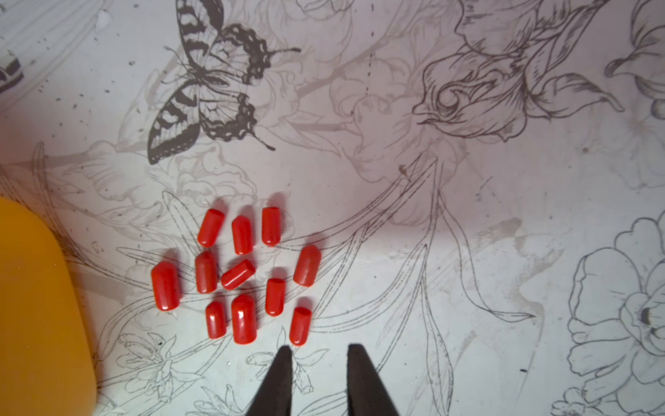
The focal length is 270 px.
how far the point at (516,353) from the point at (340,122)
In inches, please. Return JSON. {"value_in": 5.8}
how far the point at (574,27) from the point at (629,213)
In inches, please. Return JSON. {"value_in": 3.4}
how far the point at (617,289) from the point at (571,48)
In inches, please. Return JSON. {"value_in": 4.5}
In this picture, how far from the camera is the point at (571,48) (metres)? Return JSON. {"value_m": 0.128}
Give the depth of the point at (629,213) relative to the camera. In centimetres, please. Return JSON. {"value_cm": 13.8}
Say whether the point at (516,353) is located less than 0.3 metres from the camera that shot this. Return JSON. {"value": true}
